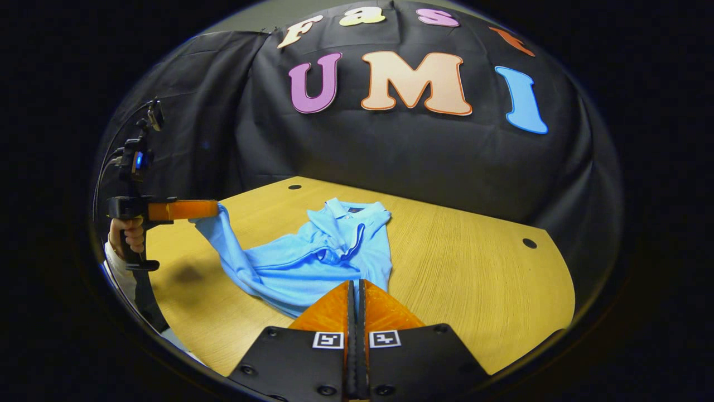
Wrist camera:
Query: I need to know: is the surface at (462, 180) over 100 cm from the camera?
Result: no
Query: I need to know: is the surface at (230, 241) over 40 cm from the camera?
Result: no
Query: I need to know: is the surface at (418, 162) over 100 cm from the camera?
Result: no
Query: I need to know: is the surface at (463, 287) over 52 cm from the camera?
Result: no
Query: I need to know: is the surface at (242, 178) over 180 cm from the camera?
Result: no
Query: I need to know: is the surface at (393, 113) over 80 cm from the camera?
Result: no
